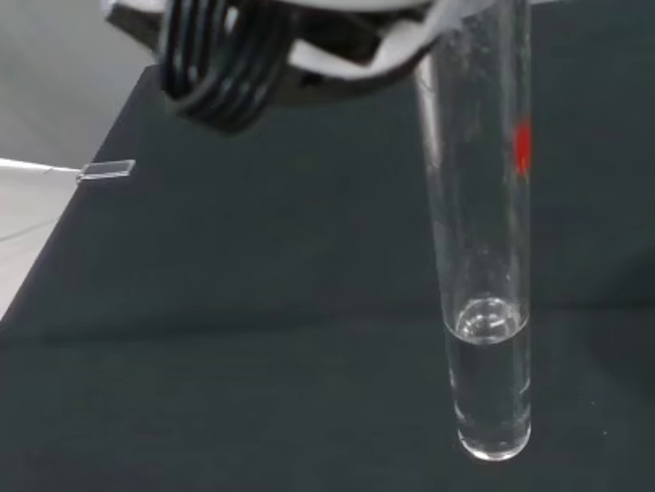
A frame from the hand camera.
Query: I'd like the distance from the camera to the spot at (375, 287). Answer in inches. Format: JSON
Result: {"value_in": 23.2}
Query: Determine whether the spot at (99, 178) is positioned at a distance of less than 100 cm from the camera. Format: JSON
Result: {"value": true}
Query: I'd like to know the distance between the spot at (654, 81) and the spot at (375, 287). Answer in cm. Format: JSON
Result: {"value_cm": 24.6}
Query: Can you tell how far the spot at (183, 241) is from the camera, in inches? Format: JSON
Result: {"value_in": 26.4}
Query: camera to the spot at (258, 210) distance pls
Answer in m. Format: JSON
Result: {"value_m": 0.676}
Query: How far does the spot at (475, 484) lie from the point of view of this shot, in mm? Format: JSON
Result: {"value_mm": 471}
